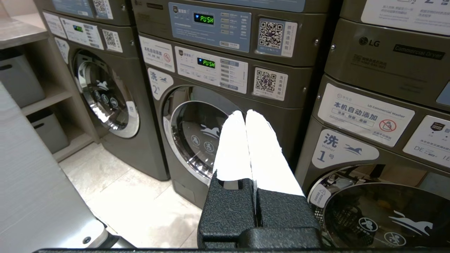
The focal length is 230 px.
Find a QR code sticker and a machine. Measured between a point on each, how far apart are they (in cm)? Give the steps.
QR code sticker: pixel (271, 29), depth ≈ 58.3 cm
Machine: pixel (97, 45), depth ≈ 104.3 cm
Offset across the image ≈ 72.5 cm
Depth offset = 104.3 − 58.3 = 46.0 cm
Distance = √(offset across the image² + depth offset²) = √(72.5² + 46.0²) = 85.9 cm
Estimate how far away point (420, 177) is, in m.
0.552
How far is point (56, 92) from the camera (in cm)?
155.8
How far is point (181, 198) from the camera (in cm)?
144.5
